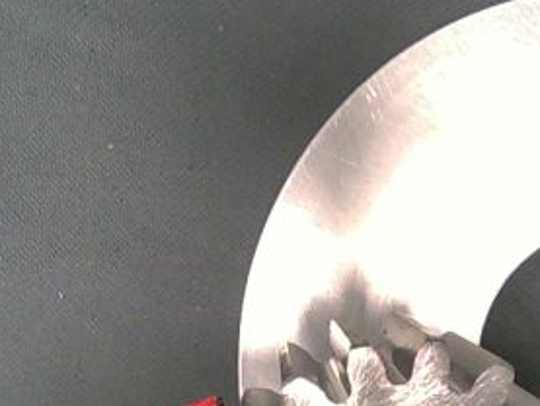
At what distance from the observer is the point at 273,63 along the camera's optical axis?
0.462 ft

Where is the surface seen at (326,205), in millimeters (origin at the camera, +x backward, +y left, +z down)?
(-133, -10, 1)

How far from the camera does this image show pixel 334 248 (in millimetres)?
133

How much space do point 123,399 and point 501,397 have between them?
3.07 inches

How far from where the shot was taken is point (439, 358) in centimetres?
8.5

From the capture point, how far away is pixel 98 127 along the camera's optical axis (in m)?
0.139

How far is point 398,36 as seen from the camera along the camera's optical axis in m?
0.142

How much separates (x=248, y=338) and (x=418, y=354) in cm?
5.0

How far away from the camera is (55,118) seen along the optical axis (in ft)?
0.455

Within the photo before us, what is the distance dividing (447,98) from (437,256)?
2.8 cm

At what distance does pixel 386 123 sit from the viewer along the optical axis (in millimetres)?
134

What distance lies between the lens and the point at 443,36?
0.134 metres

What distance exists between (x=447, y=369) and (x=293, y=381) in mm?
18

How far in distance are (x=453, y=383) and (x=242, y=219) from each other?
6.3 cm

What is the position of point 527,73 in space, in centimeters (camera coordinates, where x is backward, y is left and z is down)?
(-13.4, -4.6, -2.3)

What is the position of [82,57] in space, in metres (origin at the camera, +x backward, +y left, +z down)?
(-0.139, 0.033, -0.026)

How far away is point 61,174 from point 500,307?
8.4cm

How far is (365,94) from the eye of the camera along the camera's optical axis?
134 mm
